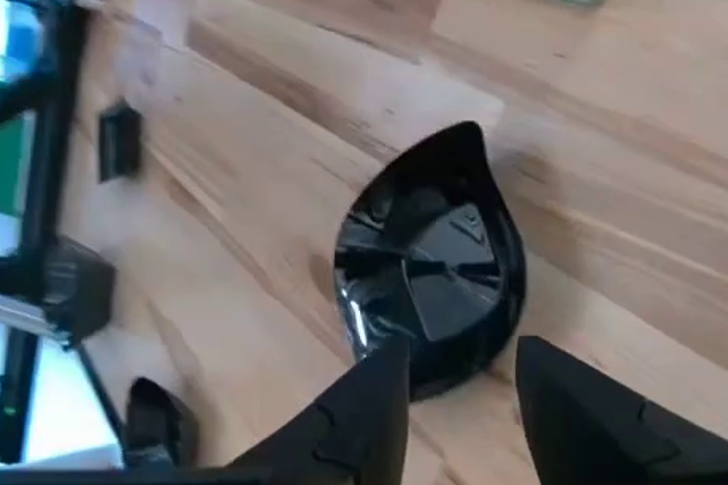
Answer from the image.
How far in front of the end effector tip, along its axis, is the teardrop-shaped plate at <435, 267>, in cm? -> Looks like 7.0cm.
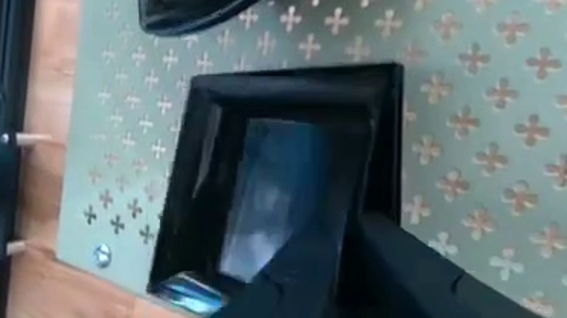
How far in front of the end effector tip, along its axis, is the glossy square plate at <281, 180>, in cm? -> Looks like 2.3cm.
